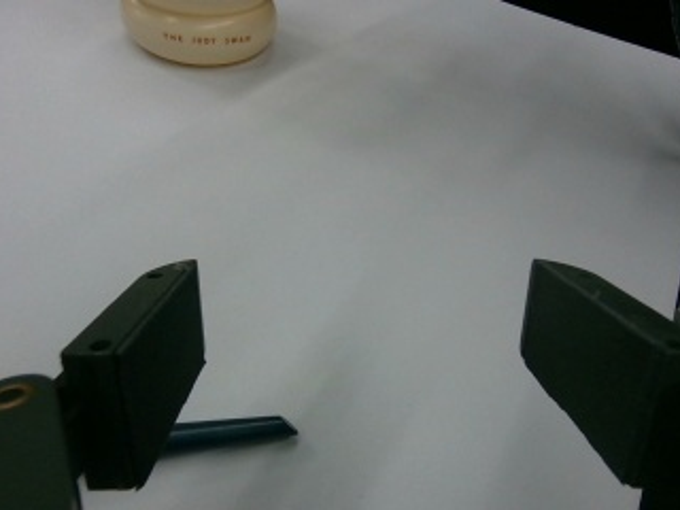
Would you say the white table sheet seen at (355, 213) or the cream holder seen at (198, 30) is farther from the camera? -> The cream holder.
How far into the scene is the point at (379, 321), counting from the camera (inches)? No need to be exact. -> 8in.
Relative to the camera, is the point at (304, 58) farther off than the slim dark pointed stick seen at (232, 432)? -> Yes.
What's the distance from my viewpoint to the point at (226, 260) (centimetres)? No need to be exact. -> 20cm.
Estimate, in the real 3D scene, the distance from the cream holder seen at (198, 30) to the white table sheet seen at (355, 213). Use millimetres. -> 153mm.
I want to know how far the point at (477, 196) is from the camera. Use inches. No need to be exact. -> 10in.
